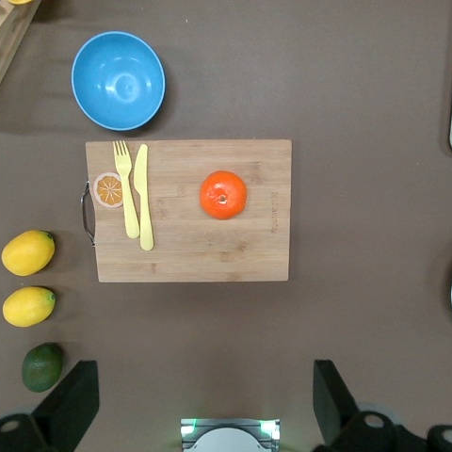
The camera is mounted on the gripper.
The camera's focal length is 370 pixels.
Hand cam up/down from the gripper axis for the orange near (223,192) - up
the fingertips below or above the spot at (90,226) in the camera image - below
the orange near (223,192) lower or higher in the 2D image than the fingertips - higher
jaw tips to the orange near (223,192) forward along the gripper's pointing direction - 39 cm
